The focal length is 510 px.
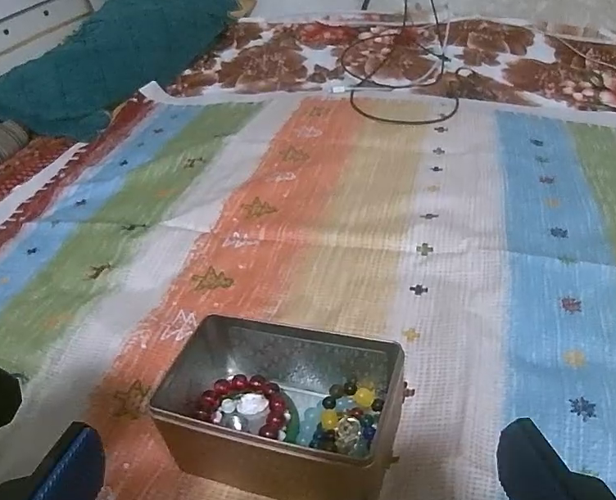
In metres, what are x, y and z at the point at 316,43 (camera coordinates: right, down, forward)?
(0.018, -0.449, 1.033)

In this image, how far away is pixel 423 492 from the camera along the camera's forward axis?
0.28 meters

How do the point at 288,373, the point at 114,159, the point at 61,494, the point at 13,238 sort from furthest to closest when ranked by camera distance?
1. the point at 114,159
2. the point at 13,238
3. the point at 288,373
4. the point at 61,494

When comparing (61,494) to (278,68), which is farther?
(278,68)

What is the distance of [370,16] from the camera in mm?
1074

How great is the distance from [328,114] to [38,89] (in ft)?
1.92

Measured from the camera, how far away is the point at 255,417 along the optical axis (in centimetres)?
34.3

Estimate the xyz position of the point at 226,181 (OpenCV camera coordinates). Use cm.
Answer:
(-10.3, -8.8, 63.4)

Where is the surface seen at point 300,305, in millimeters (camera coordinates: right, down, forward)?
(-7, 49, 442)

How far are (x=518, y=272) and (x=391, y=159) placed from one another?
261 mm

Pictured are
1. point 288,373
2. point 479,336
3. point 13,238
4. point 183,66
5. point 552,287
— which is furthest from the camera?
point 183,66

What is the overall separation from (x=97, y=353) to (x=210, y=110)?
575 millimetres

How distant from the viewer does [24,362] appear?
0.40 m

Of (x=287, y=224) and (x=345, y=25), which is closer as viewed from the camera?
(x=287, y=224)

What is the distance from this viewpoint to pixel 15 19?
100.4cm

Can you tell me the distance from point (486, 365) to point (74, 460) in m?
0.33

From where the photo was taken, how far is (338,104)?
80.1 centimetres

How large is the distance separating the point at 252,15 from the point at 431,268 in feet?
3.19

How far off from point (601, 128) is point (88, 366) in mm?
787

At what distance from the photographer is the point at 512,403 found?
0.33 m

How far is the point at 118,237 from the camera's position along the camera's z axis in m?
0.56

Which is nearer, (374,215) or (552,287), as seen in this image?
(552,287)

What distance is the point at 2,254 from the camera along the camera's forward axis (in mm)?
561
